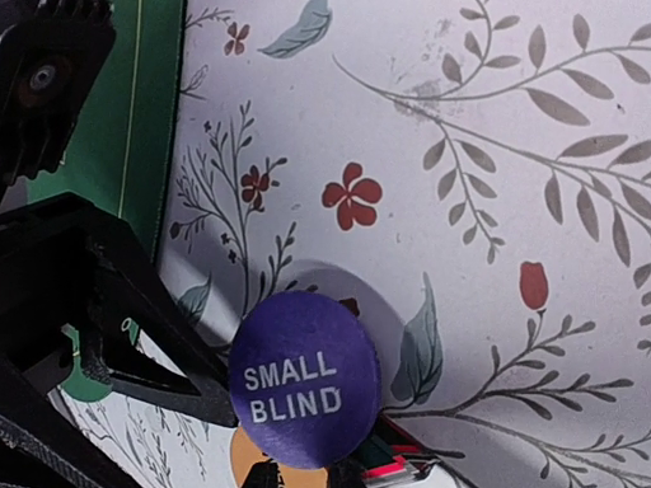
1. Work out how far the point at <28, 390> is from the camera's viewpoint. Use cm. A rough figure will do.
around 8 cm
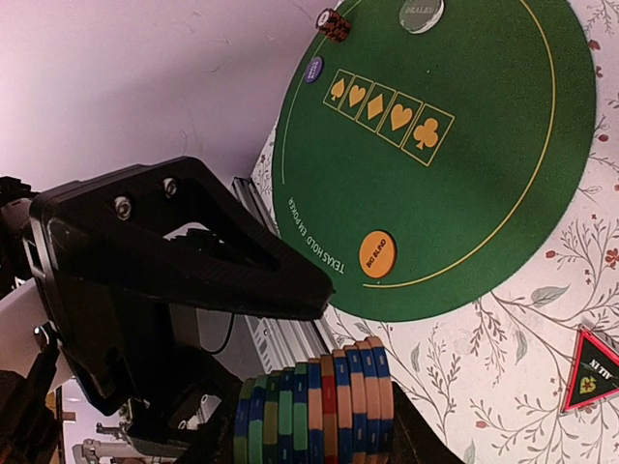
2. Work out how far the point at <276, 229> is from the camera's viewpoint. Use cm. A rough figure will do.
around 52 cm
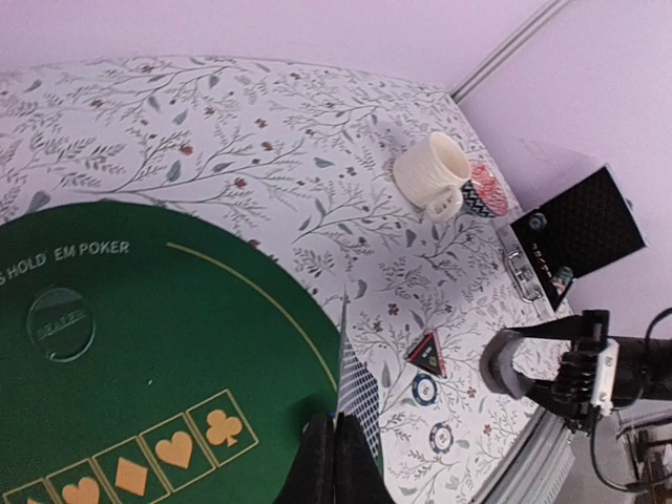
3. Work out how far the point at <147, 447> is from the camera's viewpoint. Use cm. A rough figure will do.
around 23 cm
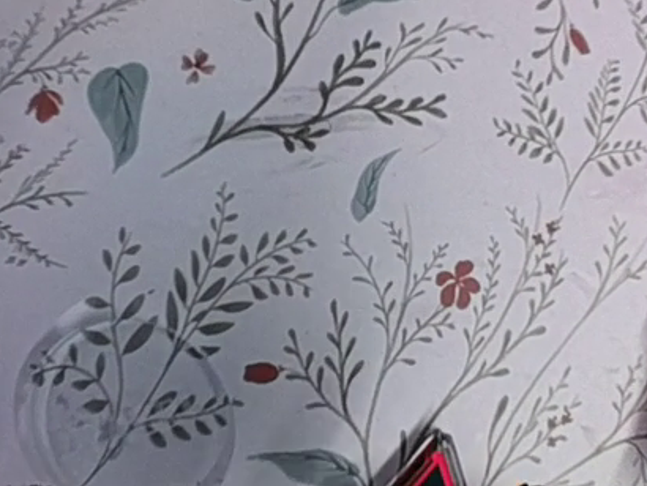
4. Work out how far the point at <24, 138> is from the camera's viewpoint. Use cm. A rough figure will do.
around 15 cm
